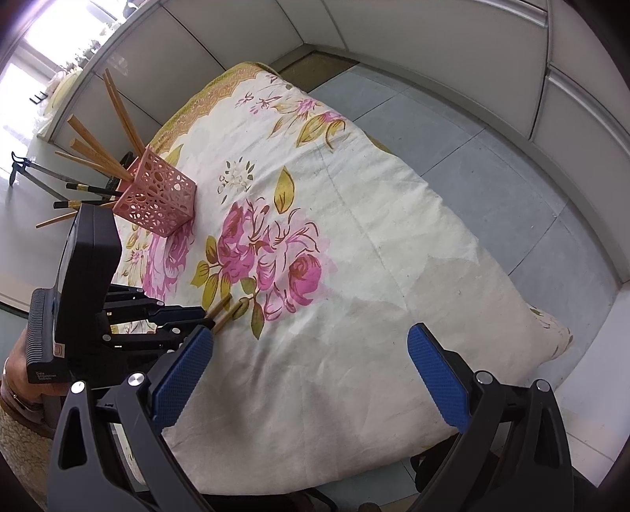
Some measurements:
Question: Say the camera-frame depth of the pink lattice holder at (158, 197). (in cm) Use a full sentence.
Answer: Judging by eye, the pink lattice holder at (158, 197) is 24.4 cm from the camera.

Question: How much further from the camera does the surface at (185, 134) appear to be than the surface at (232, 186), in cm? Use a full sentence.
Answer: Along the optical axis, the surface at (185, 134) is offset behind the surface at (232, 186) by 13.9 cm.

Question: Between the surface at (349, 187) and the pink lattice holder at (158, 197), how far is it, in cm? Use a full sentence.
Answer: Measured in 3D, the distance from the pink lattice holder at (158, 197) to the surface at (349, 187) is 22.2 cm.

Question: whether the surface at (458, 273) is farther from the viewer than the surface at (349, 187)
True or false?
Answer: false

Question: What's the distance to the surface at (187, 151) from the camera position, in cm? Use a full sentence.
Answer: Seen from the camera, the surface at (187, 151) lies at a depth of 37.9 cm.

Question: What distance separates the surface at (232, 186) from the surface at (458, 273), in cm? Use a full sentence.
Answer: A straight line from the surface at (232, 186) to the surface at (458, 273) would be 25.6 cm long.

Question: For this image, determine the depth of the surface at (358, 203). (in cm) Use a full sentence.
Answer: The surface at (358, 203) lies at roughly 18.9 cm from the camera.

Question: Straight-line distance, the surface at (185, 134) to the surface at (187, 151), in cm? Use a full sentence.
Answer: In the real scene, the surface at (185, 134) and the surface at (187, 151) are separated by 7.9 cm, point to point.

